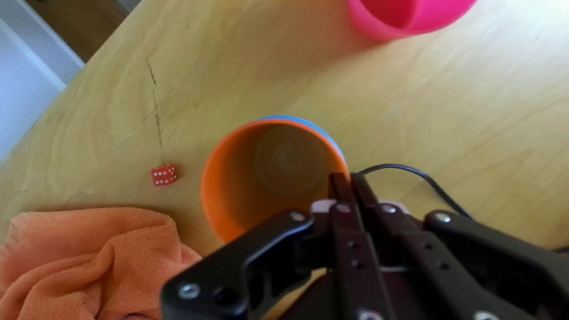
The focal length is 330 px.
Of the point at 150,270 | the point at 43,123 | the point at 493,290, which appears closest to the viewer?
the point at 493,290

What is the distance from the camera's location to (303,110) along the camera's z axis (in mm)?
272

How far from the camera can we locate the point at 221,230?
0.601 ft

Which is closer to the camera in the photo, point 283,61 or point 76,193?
point 283,61

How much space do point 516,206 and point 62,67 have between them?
1.17m

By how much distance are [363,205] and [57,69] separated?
1124 mm

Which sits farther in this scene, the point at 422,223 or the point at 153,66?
the point at 153,66

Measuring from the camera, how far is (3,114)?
735 millimetres

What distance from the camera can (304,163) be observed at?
0.830 feet

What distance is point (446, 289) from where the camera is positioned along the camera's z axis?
3.04 inches

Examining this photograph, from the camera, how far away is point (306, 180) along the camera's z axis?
0.835ft

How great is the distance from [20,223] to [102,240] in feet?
0.24

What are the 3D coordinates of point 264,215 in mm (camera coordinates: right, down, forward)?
(-15, 38, 226)

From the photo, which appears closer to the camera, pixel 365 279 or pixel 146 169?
pixel 365 279

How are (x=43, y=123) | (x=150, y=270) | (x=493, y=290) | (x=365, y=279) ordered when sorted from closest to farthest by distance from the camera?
(x=365, y=279)
(x=493, y=290)
(x=150, y=270)
(x=43, y=123)

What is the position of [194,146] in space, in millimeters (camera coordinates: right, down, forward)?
(-81, -12, 284)

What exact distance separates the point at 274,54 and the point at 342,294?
0.22m

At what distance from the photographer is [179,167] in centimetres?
28.8

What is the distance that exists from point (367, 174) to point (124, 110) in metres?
0.22

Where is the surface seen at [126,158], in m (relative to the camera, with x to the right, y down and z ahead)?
(-0.142, -0.002, 0.290)

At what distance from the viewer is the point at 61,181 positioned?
11.74 inches

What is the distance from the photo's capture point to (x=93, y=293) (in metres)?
0.27

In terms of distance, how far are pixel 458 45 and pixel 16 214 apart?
1.363ft
